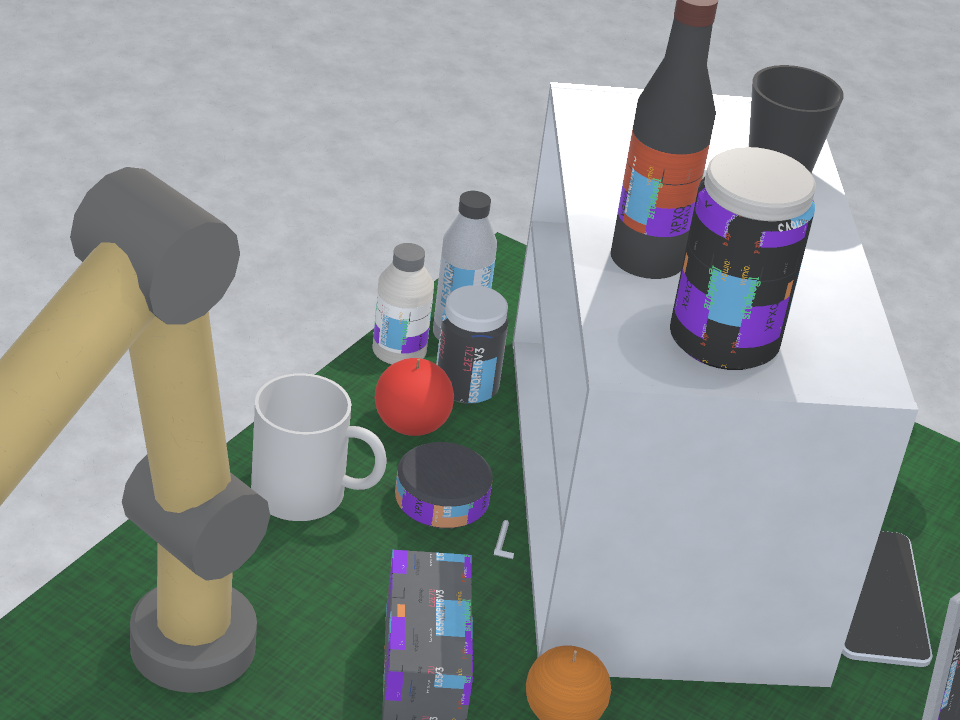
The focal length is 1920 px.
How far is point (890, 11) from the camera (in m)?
4.708
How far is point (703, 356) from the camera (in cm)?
142.2
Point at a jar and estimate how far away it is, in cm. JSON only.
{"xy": [743, 258], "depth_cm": 136.2}
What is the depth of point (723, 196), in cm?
134.9
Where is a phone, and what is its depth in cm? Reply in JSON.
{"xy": [890, 609], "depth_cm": 166.6}
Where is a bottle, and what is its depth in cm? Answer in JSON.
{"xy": [403, 306], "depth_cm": 183.3}
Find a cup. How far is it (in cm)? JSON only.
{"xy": [793, 111], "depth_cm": 158.2}
